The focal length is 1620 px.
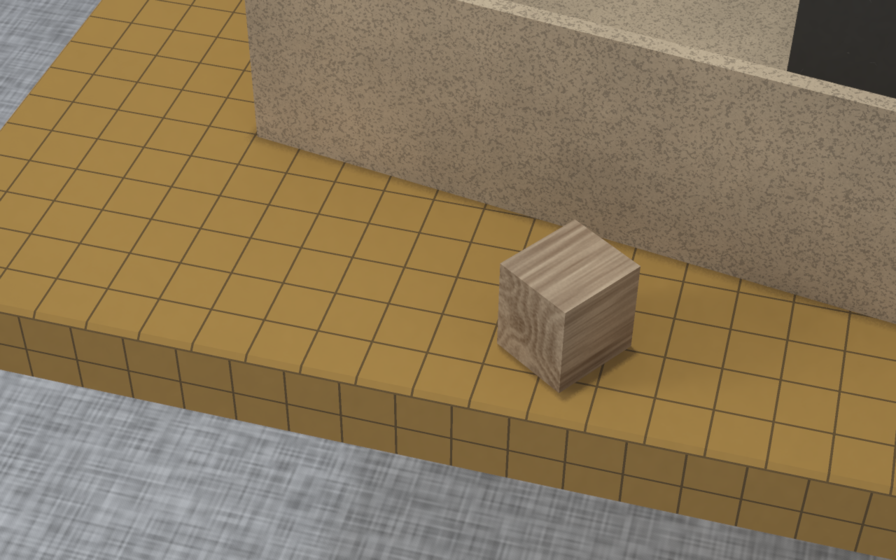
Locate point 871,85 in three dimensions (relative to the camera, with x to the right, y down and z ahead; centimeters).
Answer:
(14.6, -6.7, 56.0)

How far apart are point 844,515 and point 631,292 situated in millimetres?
86

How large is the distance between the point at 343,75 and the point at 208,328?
95 millimetres

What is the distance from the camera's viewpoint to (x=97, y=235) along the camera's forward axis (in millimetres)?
515

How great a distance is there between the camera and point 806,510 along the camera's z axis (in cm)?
45.4

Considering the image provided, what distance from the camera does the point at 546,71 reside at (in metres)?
0.48

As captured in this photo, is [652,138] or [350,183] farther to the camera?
[350,183]

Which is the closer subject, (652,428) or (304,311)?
(652,428)

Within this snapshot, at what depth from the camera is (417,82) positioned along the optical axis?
508 millimetres

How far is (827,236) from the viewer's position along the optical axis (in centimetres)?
47.8

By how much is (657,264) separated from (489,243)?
0.05 meters

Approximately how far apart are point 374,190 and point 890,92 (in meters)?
0.18

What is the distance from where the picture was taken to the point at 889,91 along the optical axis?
0.56 meters

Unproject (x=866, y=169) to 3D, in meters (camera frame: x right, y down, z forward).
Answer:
(0.118, -0.031, 0.457)

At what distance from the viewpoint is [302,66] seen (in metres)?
0.52

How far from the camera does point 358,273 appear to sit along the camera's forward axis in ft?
1.65

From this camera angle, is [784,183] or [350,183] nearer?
[784,183]
